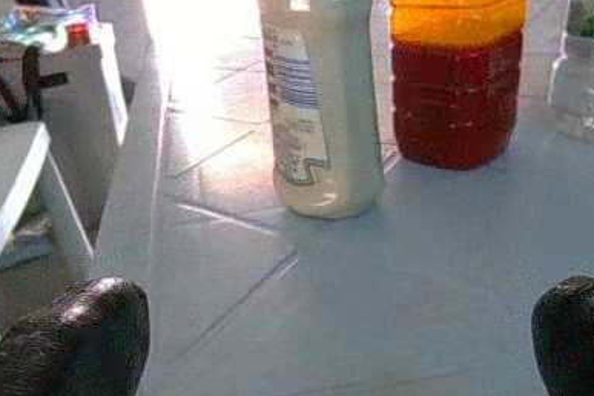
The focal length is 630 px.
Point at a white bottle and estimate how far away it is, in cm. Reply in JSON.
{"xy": [320, 66], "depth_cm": 24.6}
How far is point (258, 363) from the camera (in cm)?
21.6
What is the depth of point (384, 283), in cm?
24.6
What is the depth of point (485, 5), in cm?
28.0
